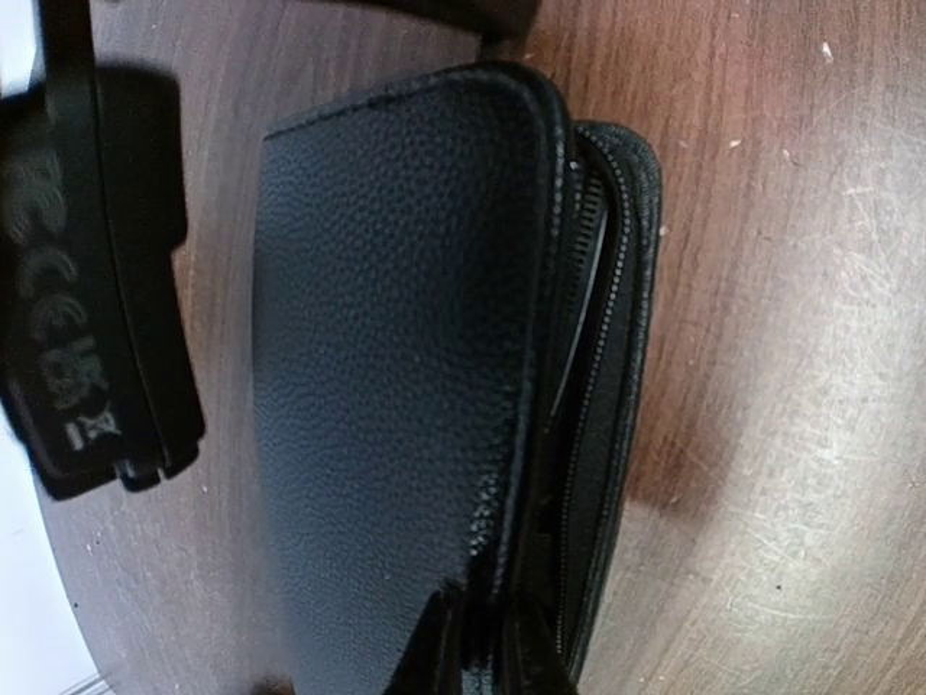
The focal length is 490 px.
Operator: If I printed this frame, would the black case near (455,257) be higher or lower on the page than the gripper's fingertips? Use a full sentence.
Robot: The black case near (455,257) is higher in the frame.
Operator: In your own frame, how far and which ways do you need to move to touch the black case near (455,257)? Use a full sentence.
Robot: Relative to the gripper's fingertips, the black case near (455,257) is positioned 5 millimeters to the left, 68 millimeters up and 25 millimeters forward.
